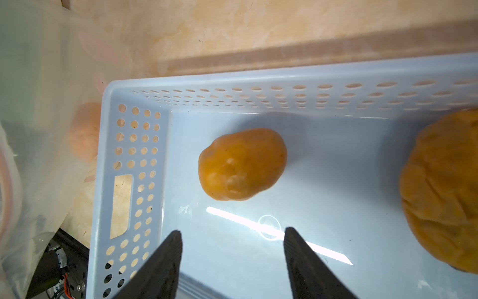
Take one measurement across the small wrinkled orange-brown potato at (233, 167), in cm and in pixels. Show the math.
Real size ~ 8.1 cm
Edges: (199, 175), (287, 156)
Size in the image = sqrt((287 - 199)**2 + (175 - 156)**2) = 90 px
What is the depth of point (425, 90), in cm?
9.5
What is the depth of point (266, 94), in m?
0.13
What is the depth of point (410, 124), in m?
0.13
